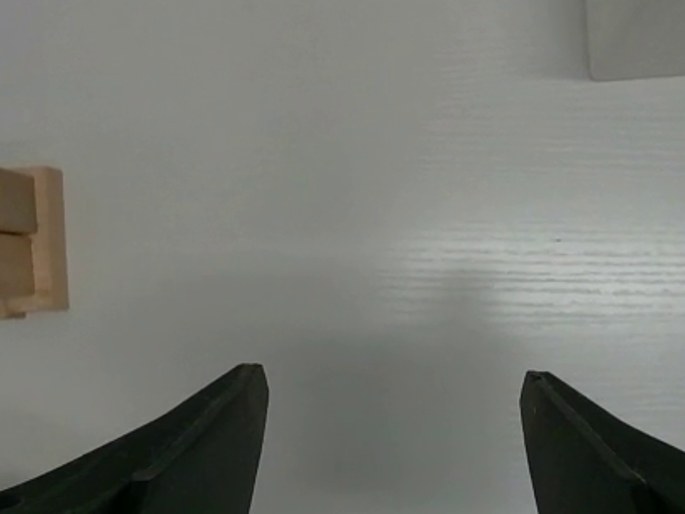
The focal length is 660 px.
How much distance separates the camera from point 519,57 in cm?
32.1

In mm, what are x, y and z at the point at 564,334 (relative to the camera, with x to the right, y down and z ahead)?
(109, 38, 311)

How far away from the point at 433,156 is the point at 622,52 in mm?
99

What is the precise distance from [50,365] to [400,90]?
234mm

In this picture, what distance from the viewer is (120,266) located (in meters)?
0.354

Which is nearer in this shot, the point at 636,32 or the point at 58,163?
the point at 636,32

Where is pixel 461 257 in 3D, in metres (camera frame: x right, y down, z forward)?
(0.060, 0.001, 0.322)

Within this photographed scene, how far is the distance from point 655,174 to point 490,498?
179mm

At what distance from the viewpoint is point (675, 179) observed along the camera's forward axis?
305 millimetres

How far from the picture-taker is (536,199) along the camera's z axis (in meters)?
0.316

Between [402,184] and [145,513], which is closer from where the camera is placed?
[145,513]

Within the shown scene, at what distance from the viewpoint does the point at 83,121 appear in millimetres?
361

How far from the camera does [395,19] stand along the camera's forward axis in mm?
334

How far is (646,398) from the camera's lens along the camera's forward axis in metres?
0.302

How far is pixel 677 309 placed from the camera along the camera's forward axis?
0.988 feet

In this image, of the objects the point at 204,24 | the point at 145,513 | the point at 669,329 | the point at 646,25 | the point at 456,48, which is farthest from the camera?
the point at 204,24

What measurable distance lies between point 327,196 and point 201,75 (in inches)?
3.64

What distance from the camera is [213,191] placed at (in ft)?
1.136

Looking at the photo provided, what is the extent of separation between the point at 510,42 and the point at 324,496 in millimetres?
247

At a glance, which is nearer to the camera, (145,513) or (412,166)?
(145,513)

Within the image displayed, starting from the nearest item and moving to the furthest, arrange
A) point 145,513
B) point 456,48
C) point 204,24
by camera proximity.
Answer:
point 145,513, point 456,48, point 204,24

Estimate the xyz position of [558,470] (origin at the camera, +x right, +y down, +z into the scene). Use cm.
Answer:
(3.9, 3.8, 11.2)

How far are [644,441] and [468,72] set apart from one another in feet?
0.861
